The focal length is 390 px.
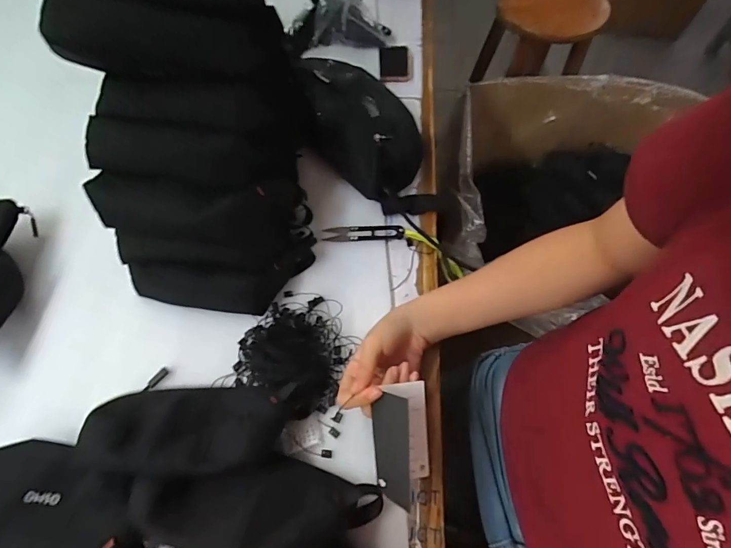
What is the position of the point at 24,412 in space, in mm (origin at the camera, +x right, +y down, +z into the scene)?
(-375, 152, 431)

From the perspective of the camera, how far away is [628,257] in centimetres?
35.0

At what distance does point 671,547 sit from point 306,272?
0.383 meters

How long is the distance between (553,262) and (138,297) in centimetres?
45.9

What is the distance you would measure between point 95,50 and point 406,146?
1.148 ft

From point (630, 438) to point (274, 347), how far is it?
0.987 ft

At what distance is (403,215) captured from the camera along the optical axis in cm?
50.7

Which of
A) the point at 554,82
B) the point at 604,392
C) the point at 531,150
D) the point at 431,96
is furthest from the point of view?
the point at 531,150

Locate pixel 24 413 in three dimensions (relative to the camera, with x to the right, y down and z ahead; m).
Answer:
(-0.375, 0.153, 0.430)

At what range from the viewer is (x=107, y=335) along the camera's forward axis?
1.503 ft

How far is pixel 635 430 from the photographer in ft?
0.783

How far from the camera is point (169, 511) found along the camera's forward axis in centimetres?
30.3

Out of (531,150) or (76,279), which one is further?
(531,150)

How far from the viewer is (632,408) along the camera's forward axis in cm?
24.1

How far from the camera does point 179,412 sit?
1.193 ft

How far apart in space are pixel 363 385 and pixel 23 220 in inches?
19.08

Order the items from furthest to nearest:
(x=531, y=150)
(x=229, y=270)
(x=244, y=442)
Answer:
(x=531, y=150) → (x=229, y=270) → (x=244, y=442)

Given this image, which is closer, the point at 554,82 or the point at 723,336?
the point at 723,336

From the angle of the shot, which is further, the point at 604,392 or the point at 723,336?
the point at 604,392

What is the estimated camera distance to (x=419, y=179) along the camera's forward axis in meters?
0.538

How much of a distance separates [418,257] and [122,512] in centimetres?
38.9

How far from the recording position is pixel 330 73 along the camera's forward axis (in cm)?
52.1

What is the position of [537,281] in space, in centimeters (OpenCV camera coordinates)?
(17.4, 0.8, 39.8)
